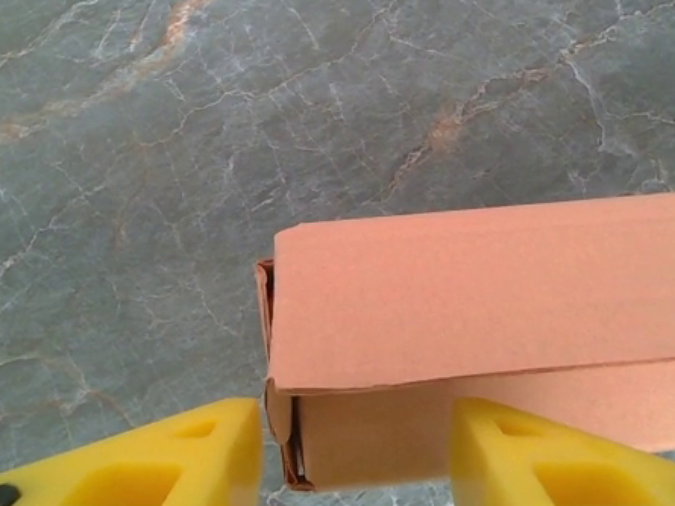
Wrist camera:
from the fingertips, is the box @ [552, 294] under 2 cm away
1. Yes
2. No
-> 2
